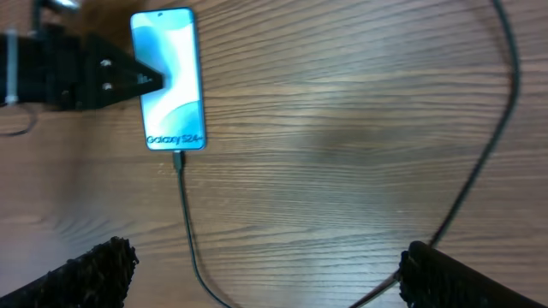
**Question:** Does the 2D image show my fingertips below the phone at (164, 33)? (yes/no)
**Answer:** yes

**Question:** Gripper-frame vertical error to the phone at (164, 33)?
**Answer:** 6.4 cm up

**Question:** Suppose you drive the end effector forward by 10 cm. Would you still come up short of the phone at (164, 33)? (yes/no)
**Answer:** yes

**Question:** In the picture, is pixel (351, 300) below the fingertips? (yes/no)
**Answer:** yes

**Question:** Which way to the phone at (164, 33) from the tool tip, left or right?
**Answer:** left

